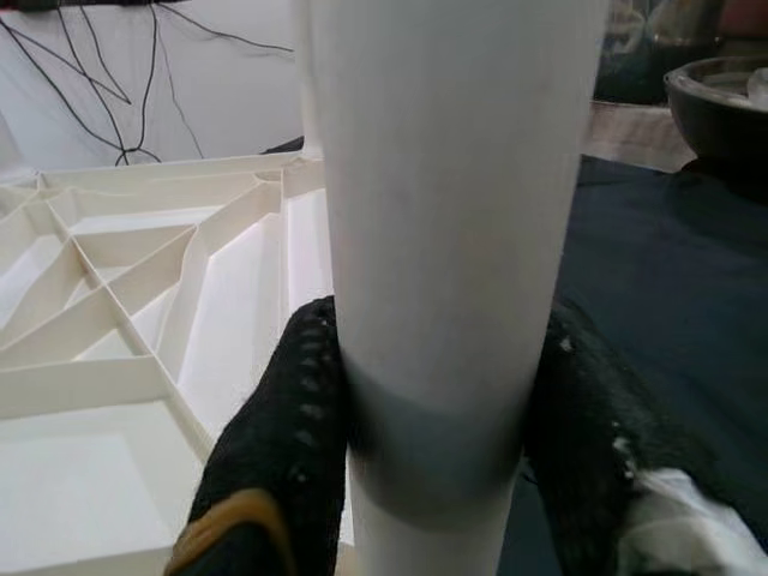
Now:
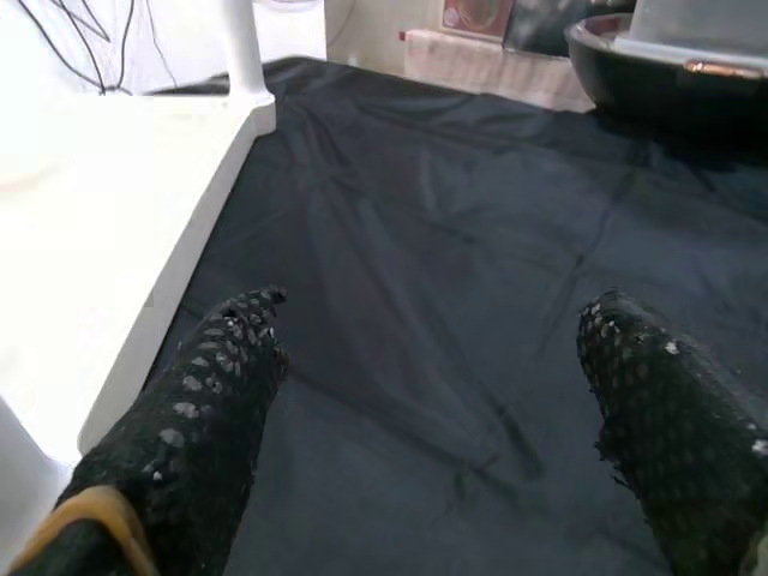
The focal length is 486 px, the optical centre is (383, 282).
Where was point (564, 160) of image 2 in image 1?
[720, 244]
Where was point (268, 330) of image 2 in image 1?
on the gripper
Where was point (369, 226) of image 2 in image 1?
hidden
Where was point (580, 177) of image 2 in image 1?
[756, 269]
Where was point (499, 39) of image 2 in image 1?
hidden
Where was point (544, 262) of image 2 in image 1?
out of view
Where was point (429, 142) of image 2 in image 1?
hidden
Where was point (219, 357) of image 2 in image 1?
on the gripper
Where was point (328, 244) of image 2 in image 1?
hidden
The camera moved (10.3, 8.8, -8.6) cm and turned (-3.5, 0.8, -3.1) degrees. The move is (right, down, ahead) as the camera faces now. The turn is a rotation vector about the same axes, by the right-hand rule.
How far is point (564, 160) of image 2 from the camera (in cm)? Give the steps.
In image 1: (720, 244)
Lens distortion: small
Corrected for the turn = (720, 244) rotated by (3.5, -0.8, 3.1) degrees = (714, 233)
Shift in x = 714 − 564 = 150 px
Pixels from centre = 714 − 383 = 331 px
Depth = (focal length × move right − pixels from centre × move ahead) ÷ shift = (486 × 10.3 − 331 × (-8.6)) ÷ 150 = (5005.8 − (-2846.6)) ÷ 150 = 7852.4 ÷ 150 = 52.3 cm
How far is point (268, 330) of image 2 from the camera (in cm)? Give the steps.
In image 1: it moves with the camera, so can't triangulate
Estimated depth ≈ 9.2 cm
